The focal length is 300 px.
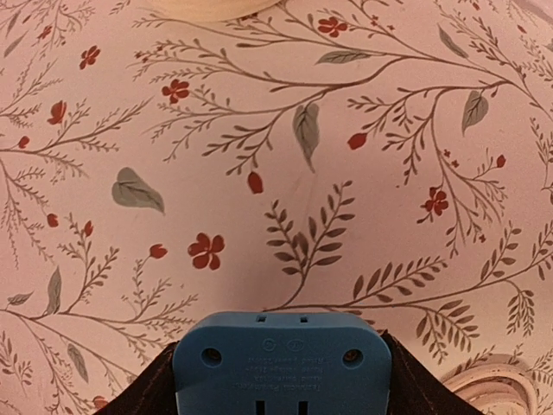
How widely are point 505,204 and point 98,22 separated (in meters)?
0.27

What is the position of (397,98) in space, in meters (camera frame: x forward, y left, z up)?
(0.132, -0.059, 0.053)

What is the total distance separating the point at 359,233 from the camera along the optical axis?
124 mm

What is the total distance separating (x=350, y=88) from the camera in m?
0.13

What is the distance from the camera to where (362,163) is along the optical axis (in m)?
0.13

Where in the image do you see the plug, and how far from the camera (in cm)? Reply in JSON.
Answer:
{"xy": [281, 359], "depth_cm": 7.4}

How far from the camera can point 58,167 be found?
0.435ft

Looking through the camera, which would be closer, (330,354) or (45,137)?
(330,354)

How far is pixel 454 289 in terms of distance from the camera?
119 mm

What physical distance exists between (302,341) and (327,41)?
0.459 feet

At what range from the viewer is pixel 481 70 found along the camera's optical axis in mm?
134

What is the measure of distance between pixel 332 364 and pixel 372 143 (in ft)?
0.32

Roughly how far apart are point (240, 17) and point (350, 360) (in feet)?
0.55

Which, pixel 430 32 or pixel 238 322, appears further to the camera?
pixel 430 32

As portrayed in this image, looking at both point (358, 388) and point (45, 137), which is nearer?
point (358, 388)

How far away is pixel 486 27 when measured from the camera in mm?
139

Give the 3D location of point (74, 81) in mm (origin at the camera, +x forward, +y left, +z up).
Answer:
(139, 124, 76)

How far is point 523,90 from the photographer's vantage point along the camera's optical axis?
0.13m
